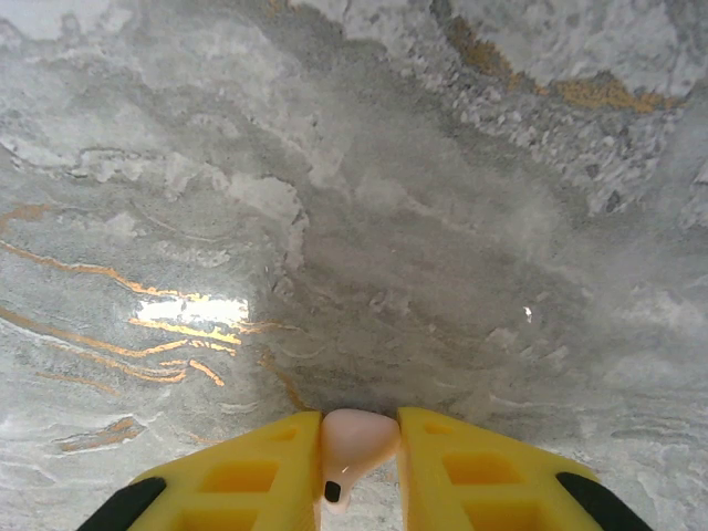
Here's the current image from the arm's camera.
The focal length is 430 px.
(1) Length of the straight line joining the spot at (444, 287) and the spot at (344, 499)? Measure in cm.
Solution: 5.2 cm
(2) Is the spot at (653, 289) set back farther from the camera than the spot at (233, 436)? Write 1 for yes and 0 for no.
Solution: 0
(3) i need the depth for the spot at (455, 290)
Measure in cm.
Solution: 7.9 cm
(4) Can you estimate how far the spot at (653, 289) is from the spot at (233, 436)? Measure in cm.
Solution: 9.1 cm
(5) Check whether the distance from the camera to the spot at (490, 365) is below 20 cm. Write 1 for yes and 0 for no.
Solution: 1
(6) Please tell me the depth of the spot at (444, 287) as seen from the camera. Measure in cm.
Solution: 7.9 cm
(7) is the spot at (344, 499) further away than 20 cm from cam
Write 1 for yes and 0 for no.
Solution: 0
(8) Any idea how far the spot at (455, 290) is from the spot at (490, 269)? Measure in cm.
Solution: 0.7 cm
